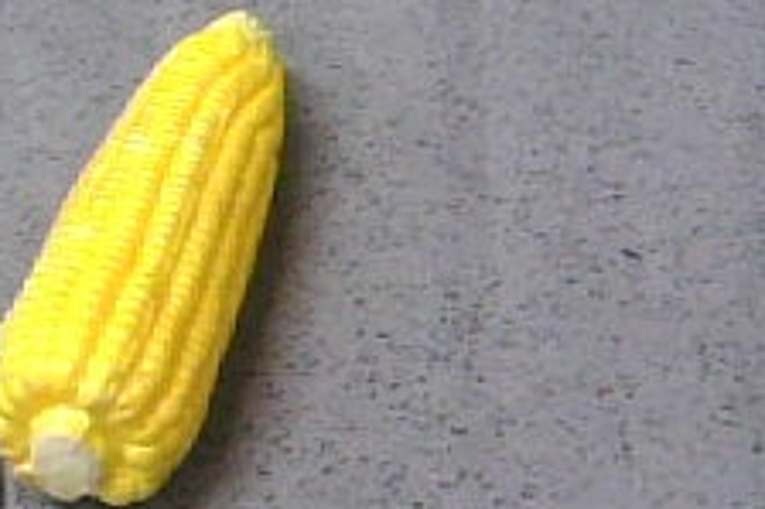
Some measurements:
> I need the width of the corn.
2 inches
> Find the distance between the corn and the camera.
14 inches
